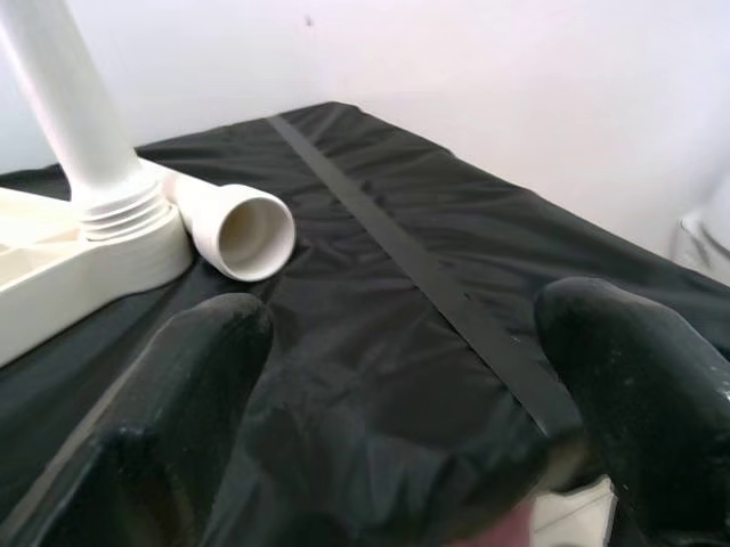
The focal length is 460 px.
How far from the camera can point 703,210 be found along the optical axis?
2.931 ft

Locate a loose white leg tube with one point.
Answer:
(234, 229)

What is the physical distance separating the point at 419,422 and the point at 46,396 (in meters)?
0.177

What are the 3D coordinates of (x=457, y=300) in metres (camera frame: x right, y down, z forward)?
(0.049, 0.016, 0.241)

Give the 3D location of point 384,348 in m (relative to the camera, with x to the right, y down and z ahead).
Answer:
(0.009, 0.037, 0.215)

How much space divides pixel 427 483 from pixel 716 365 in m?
0.115

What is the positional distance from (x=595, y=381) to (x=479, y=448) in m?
0.095

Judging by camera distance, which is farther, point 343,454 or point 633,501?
point 343,454

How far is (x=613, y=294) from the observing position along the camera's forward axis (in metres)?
0.082

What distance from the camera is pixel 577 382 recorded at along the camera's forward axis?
0.281ft

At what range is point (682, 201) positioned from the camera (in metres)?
0.857

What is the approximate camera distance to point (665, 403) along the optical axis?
6.2cm

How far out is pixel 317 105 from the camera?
0.622 meters

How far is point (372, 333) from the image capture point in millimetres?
225

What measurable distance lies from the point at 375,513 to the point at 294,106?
563 mm

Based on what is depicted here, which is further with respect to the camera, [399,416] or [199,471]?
[399,416]

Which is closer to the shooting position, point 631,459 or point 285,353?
point 631,459

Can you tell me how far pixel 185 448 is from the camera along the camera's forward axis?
63mm

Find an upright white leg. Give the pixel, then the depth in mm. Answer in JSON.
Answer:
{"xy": [69, 107], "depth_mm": 248}
